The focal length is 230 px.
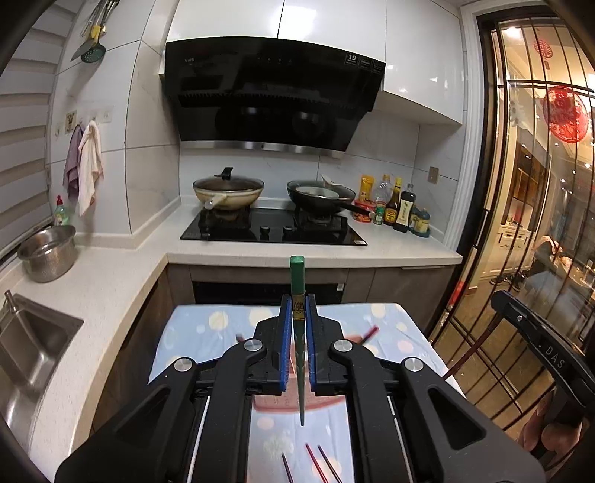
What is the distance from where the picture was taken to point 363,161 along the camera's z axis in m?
1.273

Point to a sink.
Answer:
(30, 346)

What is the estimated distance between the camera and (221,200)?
829mm

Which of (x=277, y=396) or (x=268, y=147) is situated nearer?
(x=277, y=396)

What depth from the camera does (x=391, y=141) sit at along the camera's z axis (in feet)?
4.086

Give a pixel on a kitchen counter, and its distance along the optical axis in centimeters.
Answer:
(112, 268), 54.5 centimeters

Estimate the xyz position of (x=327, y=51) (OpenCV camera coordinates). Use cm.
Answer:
(11.4, -72.4, 64.7)

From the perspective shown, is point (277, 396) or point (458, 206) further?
point (458, 206)

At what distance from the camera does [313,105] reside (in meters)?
0.890

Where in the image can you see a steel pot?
(48,253)

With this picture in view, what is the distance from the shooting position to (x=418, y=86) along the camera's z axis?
2.488 feet

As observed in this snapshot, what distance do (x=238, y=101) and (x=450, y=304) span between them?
1.515 meters

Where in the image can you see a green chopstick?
[298,282]

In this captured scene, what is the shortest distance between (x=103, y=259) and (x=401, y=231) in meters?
1.375

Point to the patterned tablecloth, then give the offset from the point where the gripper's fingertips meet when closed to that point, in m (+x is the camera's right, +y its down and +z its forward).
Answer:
[193, 327], offset (-0.254, 0.176, 0.359)

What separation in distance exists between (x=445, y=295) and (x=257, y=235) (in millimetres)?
1045

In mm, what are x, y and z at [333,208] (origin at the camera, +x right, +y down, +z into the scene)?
(151, -141, 964)

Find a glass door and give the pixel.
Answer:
[539, 186]

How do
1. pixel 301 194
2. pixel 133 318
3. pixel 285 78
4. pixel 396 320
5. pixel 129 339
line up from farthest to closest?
1. pixel 301 194
2. pixel 285 78
3. pixel 396 320
4. pixel 133 318
5. pixel 129 339

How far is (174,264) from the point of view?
0.721 meters

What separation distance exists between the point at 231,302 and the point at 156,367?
0.480 meters

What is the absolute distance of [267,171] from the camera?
1214 mm

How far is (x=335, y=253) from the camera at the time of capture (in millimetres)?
835
